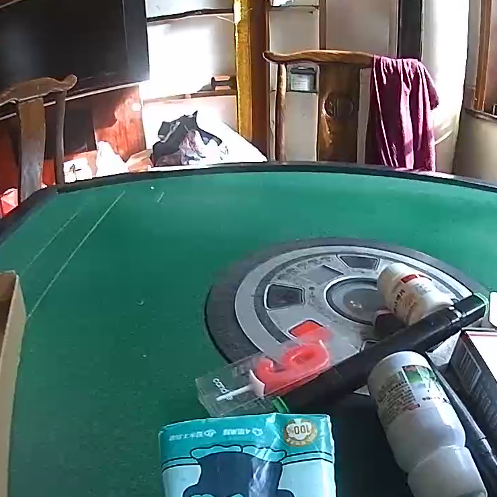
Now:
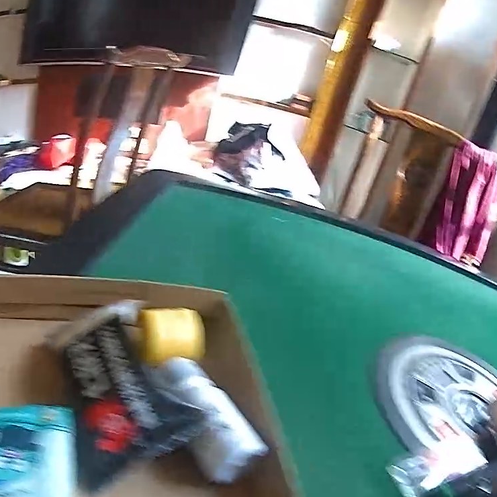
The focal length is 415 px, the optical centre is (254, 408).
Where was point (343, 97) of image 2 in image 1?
[261, 63]
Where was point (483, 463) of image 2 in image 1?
[352, 355]
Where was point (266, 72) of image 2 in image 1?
[180, 66]
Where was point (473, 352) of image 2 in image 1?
[375, 239]
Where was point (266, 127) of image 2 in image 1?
[193, 117]
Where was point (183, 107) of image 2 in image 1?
[113, 126]
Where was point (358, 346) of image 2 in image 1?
[200, 272]
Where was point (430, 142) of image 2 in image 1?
[342, 71]
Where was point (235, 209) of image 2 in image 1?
[109, 193]
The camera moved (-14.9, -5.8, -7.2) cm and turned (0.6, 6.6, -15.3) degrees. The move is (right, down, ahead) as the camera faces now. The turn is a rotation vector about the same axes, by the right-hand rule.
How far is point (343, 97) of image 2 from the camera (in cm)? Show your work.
In image 1: (261, 63)
Lens distortion: too large to triangulate
Estimated depth ~ 160.0 cm
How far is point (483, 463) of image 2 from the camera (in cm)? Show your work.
In image 1: (352, 355)
Lens distortion: too large to triangulate
Estimated depth ~ 29.5 cm
